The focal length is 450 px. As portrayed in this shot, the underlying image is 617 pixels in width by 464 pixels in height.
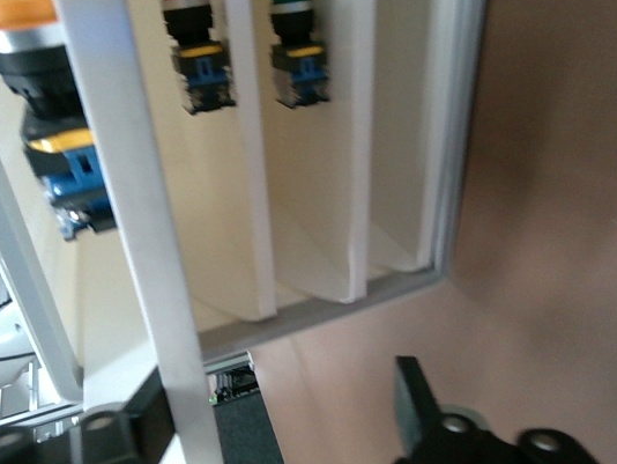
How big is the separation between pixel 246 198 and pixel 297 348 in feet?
2.162

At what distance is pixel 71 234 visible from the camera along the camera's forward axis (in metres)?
0.149

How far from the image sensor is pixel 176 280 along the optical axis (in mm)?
116

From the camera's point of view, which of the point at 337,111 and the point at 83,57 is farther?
the point at 337,111

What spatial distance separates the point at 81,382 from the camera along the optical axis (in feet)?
0.929

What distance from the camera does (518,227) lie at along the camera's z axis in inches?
11.21

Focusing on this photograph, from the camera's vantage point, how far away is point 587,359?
0.839 ft

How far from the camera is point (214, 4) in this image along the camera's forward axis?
253 mm

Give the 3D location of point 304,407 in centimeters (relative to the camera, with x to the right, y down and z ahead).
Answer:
(-0.8, 36.1, 93.0)

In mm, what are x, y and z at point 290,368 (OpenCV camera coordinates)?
(-38, 293, 973)

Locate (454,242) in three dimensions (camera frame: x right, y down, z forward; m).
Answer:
(0.115, 0.008, 0.350)

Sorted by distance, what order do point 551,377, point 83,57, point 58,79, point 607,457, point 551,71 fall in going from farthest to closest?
point 551,377 > point 607,457 > point 551,71 > point 58,79 > point 83,57

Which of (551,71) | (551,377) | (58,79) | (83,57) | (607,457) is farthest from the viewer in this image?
(551,377)

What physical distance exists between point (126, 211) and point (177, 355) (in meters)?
0.046

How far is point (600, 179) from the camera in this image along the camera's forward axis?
225mm

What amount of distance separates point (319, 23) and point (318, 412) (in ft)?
2.356

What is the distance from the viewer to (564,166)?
24.3cm

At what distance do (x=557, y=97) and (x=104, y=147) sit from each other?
0.772 ft

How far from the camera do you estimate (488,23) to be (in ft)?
0.889

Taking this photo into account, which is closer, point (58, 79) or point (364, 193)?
point (58, 79)

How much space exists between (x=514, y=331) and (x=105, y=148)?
11.58 inches
